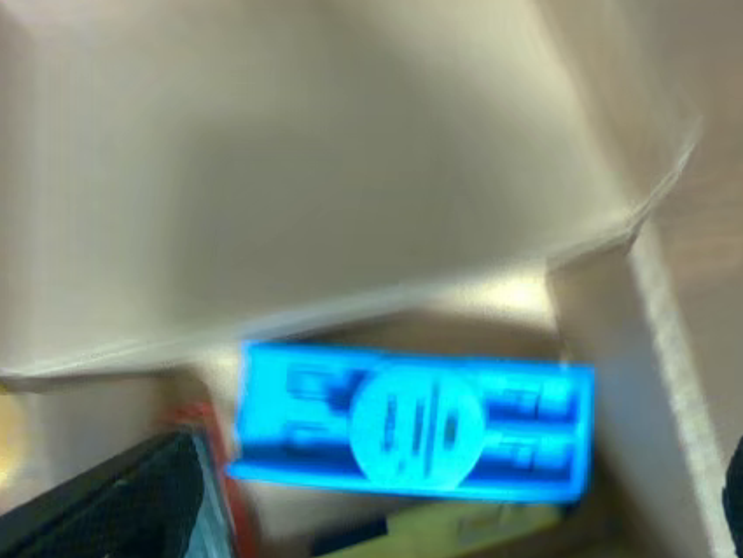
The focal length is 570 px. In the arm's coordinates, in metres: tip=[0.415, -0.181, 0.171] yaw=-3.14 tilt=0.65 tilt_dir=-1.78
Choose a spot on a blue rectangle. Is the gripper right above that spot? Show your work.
Blue rectangle: pixel (409, 424)
Where the gripper would land: (402, 406)
Offset right in the image ≈ 0.003 m
Offset up in the image ≈ -0.007 m
Image right, in the arm's axes = (cos(yaw), sin(yaw)) = (cos(-3.14), sin(-3.14)) = (-1.000, -0.002)
Image up, in the arm's axes = (-sin(yaw), cos(yaw)) = (0.002, -1.000)
Move = offset right × image right + offset up × image up = 0.003 × (-1.000, -0.002) + (-0.007) × (0.002, -1.000) = (-0.003, 0.007) m
Goal = tip + move = (0.415, -0.181) + (-0.003, 0.007) = (0.412, -0.174) m
Length of the move = √((-0.003)² + 0.007²) = 0.008 m
Lined up (within 0.02 m)? 0.008 < 0.02, so yes
